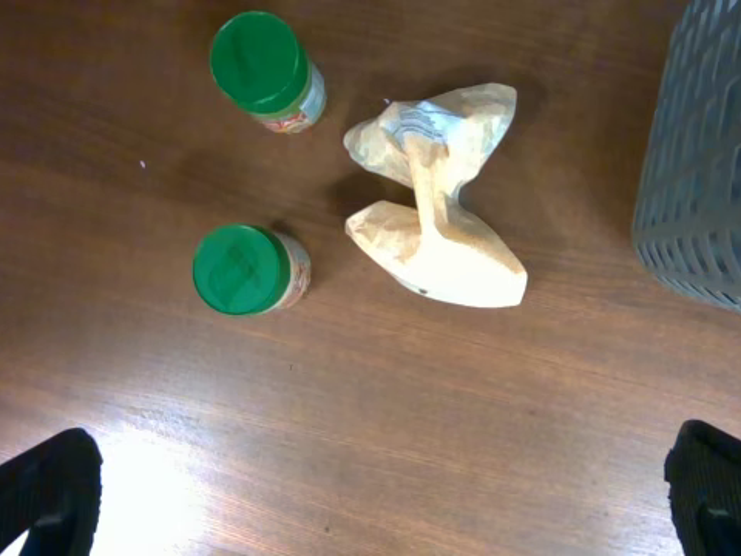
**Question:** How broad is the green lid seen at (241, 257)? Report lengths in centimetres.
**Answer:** Side to side, the width of the green lid seen at (241, 257) is about 6.8 cm.

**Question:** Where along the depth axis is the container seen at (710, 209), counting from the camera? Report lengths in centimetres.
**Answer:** The picture puts the container seen at (710, 209) at a depth of 22.8 cm.

